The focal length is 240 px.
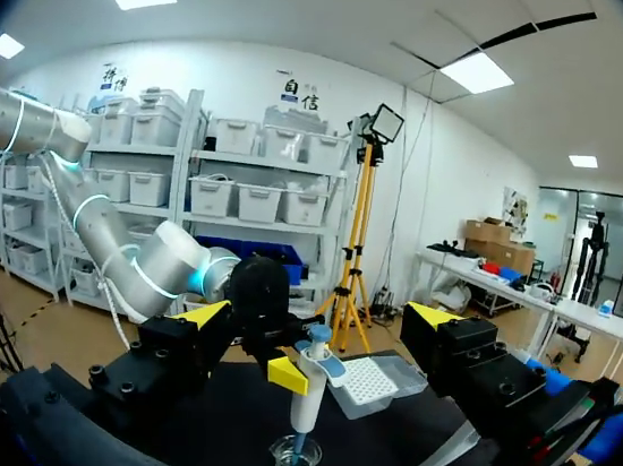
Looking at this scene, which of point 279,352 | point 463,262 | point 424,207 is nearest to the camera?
point 279,352

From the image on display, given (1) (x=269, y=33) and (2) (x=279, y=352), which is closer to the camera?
(2) (x=279, y=352)

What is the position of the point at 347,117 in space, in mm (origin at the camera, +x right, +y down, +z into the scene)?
(345, -1138, 2134)

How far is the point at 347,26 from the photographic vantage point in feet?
4.596

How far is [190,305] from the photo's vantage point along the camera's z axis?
58.54 inches

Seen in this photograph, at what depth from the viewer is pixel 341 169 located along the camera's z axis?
1726 millimetres

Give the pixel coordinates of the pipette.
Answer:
[309,391]

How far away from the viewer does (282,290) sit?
274mm

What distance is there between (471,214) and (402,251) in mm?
1370

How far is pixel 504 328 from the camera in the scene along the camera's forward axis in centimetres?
201.1

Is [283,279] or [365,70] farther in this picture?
[365,70]

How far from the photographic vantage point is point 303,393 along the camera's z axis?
17.1cm

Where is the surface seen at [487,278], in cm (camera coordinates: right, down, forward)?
(136.4, 37.9, 146.8)

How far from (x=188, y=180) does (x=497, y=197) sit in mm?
4221

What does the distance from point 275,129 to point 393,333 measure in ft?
6.764

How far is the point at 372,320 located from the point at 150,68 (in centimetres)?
343.7

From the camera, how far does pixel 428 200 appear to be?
2580 mm

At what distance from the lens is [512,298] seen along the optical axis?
123.8 centimetres
